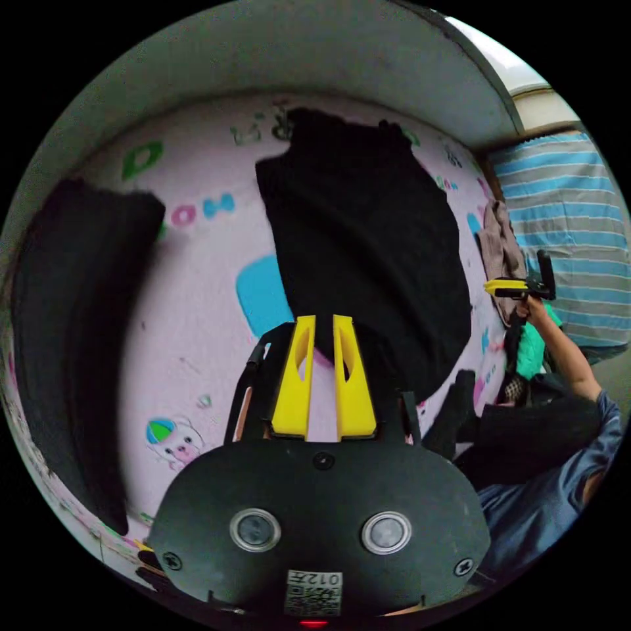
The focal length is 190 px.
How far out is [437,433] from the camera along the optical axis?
33.0 cm

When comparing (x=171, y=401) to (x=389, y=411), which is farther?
(x=171, y=401)

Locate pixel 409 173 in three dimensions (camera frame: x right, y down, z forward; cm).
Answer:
(20.7, -33.0, 30.7)

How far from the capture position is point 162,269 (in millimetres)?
177

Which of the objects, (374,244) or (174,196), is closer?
(174,196)

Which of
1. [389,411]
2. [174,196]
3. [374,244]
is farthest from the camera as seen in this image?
[374,244]

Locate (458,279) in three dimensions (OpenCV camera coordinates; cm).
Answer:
(33.5, -9.7, 35.7)

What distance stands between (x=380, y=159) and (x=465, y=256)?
32.6 cm

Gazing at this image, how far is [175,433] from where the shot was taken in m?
0.181

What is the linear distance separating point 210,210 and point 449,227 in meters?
0.498

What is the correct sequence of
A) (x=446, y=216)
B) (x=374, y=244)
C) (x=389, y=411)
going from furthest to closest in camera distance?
(x=446, y=216), (x=374, y=244), (x=389, y=411)

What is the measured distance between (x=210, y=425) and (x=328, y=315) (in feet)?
0.726

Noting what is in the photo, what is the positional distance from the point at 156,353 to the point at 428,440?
1.784 feet

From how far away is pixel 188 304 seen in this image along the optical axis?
0.626ft

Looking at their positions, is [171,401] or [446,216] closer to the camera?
[171,401]

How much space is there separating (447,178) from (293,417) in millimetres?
689

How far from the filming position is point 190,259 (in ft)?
0.621

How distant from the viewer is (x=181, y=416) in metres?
0.186

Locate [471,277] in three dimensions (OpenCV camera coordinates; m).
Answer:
(0.420, -0.119, 0.391)

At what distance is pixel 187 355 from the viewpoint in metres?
0.191

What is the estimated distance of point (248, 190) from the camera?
208mm

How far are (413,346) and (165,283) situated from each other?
1.287 ft

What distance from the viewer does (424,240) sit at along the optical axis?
1.039 ft
